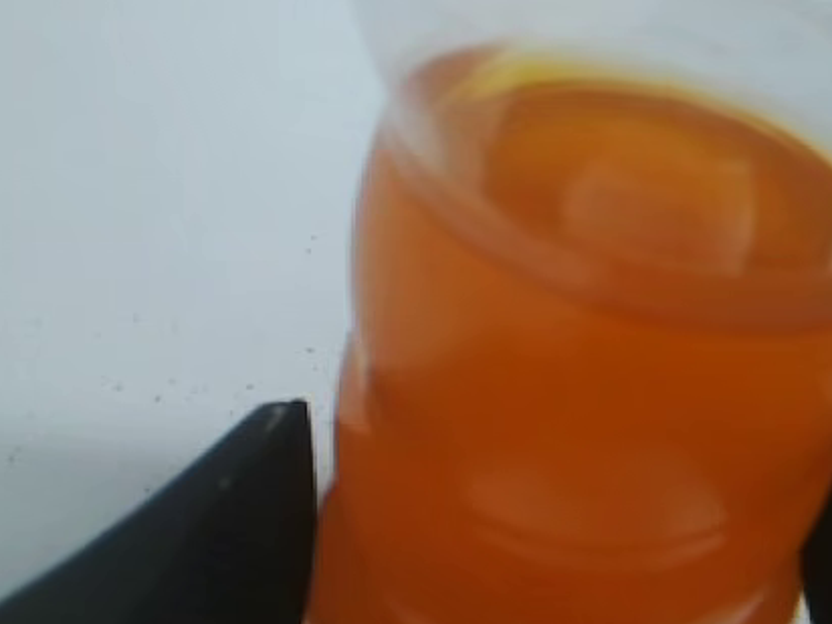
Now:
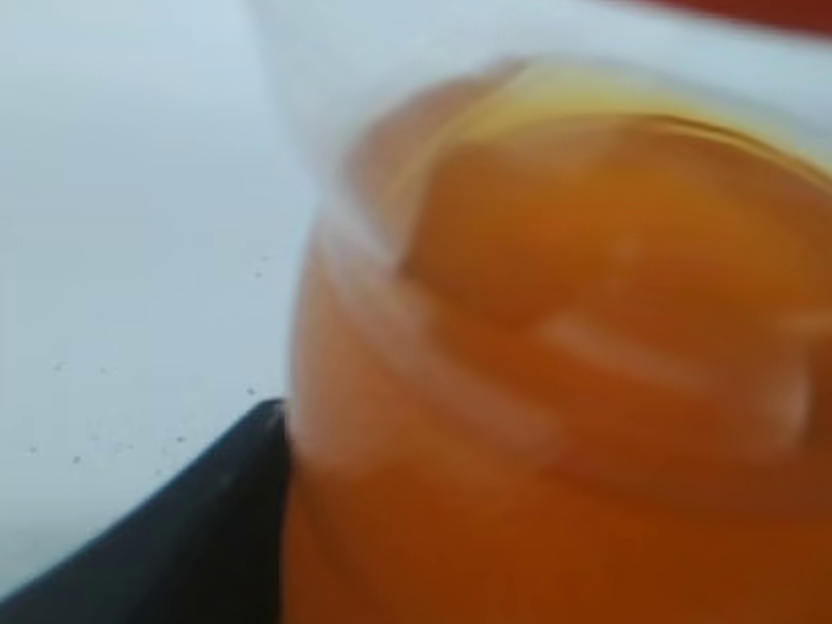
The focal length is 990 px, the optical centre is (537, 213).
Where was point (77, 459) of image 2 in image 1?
[158, 398]
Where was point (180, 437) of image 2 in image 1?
[249, 385]
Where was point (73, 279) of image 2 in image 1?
[144, 246]
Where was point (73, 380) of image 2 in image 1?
[150, 332]
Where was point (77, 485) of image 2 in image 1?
[159, 420]
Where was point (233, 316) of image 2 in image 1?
[290, 285]
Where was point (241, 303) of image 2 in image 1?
[297, 275]
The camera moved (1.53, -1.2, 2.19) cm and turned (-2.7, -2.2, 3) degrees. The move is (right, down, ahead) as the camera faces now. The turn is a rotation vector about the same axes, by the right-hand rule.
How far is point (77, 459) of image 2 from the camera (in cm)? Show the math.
Match in image 1: (158, 398)
Lens distortion: small
Without the rotation = (158, 398) rotated by (2.7, 2.2, -3) degrees = (213, 366)
Parallax in x = 213 - 77 = 136 px
Pixels from centre = 213 - 537 = -324 px
Depth = (focal length * move right - pixels from centre * move ahead) / parallax = (990 * 1.53 - (-324) * 2.19) / 136 = (1514.7 - (-709.56)) / 136 = 2224.26 / 136 = 16.4 cm
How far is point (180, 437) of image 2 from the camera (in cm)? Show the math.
Match in image 1: (249, 385)
Lens distortion: small
Without the rotation = (249, 385) rotated by (2.7, 2.2, -3) degrees = (300, 349)
Parallax in x = 300 - 180 = 120 px
Pixels from centre = 300 - 537 = -237 px
Depth = (focal length * move right - pixels from centre * move ahead) / parallax = (990 * 1.53 - (-237) * 2.19) / 120 = (1514.7 - (-519.03)) / 120 = 2033.73 / 120 = 16.9 cm
